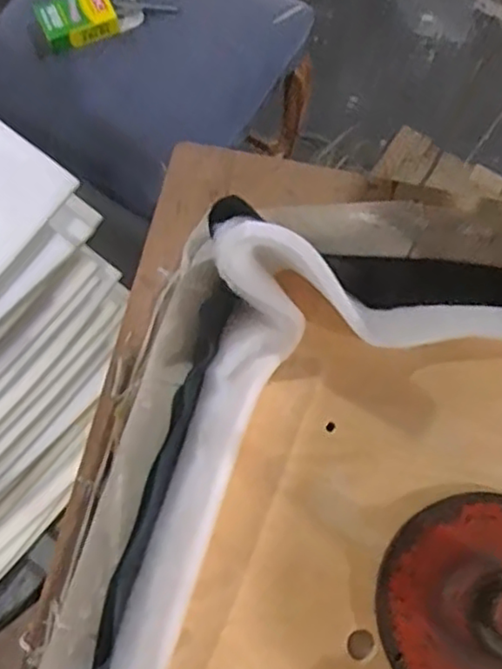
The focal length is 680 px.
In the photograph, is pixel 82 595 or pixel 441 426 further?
pixel 441 426

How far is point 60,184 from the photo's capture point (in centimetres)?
68.2

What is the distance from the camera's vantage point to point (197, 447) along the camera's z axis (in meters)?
0.46

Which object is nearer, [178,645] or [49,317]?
[178,645]

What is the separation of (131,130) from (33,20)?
0.24 metres

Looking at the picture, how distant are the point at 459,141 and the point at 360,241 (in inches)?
57.15

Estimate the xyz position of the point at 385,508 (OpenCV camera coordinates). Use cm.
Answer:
(9.4, 12.1, 47.9)

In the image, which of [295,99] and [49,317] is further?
[295,99]

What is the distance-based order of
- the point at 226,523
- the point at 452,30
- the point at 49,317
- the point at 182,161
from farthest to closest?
1. the point at 452,30
2. the point at 49,317
3. the point at 182,161
4. the point at 226,523

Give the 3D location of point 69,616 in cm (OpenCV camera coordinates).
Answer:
(-11.5, 17.8, 43.1)

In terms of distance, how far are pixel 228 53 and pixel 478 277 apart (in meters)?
0.74

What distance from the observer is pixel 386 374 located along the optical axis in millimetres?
509

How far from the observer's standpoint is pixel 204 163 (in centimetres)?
61.2

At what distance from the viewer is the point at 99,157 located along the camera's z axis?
1049 mm

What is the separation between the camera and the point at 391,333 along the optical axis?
19.95 inches

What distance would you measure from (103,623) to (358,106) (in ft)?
5.69

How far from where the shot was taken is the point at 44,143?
103.7 cm

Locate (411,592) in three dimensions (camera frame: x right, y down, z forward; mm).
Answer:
(104, 168, 447)

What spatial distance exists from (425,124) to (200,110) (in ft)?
3.19

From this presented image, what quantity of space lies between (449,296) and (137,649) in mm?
332

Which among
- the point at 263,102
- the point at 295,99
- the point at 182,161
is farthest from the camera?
the point at 295,99

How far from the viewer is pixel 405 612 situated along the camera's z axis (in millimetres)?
443

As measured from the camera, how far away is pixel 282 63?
3.645ft
